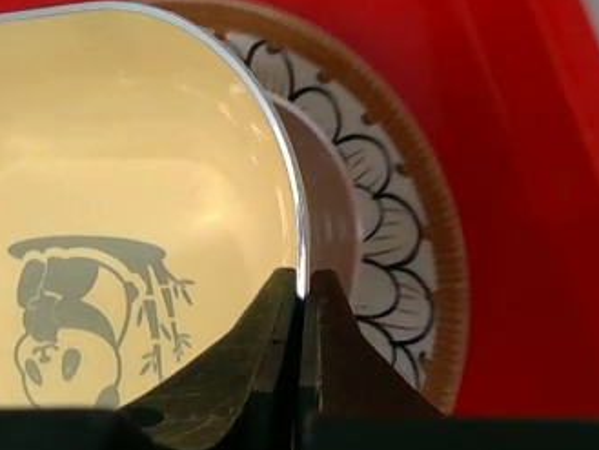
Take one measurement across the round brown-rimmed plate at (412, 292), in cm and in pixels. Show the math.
Real size ≈ 13.5 cm
Edge pixels: (242, 1), (465, 344)
Size in pixels = √((465 - 242)² + (344 - 1)²) = 409 px
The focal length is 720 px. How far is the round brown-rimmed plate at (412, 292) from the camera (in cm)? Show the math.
Depth = focal length × real size / size in pixels = 720 × 13.5 / 409 = 23.8 cm
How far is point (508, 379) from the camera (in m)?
0.247
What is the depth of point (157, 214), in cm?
17.7
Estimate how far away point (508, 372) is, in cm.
24.7
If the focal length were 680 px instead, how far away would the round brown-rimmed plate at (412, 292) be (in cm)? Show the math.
Depth = focal length × real size / size in pixels = 680 × 13.5 / 409 = 22.4 cm
